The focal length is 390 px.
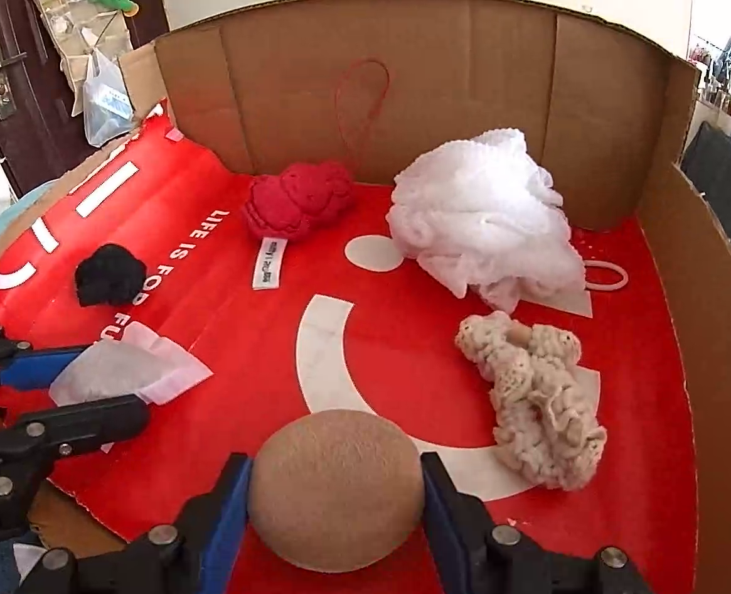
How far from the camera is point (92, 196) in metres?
0.218

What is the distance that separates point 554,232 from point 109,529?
20.4 centimetres

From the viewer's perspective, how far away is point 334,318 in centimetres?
17.1

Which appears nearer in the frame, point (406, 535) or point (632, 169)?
point (406, 535)

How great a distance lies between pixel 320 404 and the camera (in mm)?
140

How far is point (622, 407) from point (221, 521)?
157 millimetres

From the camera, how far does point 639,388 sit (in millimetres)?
135

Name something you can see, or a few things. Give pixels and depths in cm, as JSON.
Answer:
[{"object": "tan ball", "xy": [336, 488], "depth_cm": 9.8}]

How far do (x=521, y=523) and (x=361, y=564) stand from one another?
0.186 feet

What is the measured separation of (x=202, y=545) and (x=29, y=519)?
68mm

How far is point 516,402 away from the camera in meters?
0.120

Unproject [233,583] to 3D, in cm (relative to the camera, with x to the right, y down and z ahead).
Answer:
(-3.9, 8.6, 8.8)

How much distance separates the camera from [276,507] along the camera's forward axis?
0.094 m

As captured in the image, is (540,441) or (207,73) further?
(207,73)

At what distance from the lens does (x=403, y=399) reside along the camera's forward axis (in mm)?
142

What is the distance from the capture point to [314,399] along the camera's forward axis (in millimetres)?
142

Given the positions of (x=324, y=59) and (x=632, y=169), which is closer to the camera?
(x=632, y=169)

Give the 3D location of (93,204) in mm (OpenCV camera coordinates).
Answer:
(-188, -75, 219)
